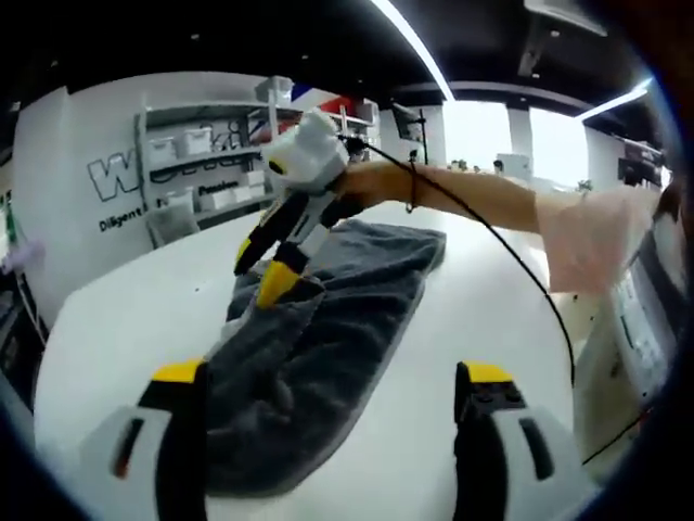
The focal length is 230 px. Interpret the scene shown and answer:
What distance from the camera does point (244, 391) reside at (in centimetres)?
16.4

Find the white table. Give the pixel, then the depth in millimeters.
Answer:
(488, 293), 292 millimeters

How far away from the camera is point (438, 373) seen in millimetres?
186

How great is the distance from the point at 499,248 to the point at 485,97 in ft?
18.838

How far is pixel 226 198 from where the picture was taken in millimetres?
2064

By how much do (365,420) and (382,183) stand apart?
0.823 feet

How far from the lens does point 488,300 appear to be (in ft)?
0.909

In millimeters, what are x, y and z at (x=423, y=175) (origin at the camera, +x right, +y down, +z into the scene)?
(105, -108, 262)

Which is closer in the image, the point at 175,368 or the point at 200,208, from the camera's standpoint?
the point at 175,368

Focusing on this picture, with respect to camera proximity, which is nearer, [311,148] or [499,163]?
[311,148]

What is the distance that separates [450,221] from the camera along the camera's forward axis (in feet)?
2.137

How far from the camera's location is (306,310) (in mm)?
271

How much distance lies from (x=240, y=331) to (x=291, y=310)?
66 mm

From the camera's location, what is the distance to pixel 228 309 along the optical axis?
0.285 m

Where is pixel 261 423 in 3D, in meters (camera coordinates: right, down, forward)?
(-0.064, 0.133, 0.142)

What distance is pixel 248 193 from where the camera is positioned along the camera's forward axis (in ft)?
7.423

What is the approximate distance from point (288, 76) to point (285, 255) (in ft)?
13.538

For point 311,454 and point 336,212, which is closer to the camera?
point 311,454

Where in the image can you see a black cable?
[523, 265]

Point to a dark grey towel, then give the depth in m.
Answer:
[336,315], 0.277 m
